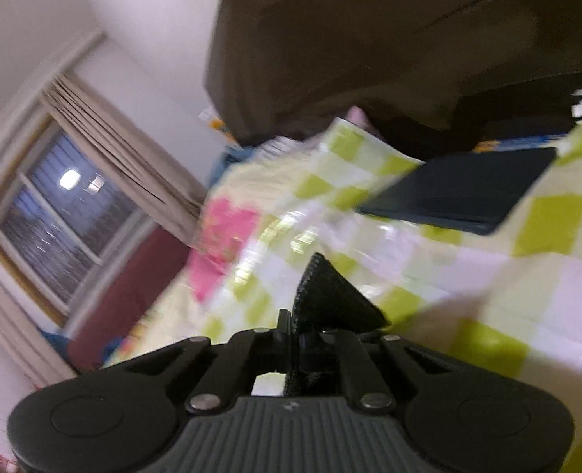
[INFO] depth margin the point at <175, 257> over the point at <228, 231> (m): 1.4
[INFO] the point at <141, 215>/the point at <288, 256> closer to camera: point at <288, 256>
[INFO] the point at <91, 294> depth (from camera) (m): 2.1
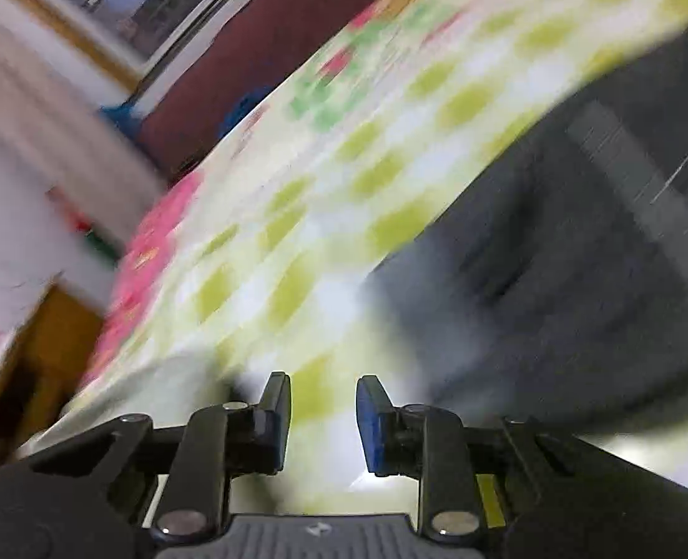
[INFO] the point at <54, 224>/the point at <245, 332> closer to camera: point at <245, 332>
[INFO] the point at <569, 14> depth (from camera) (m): 0.4
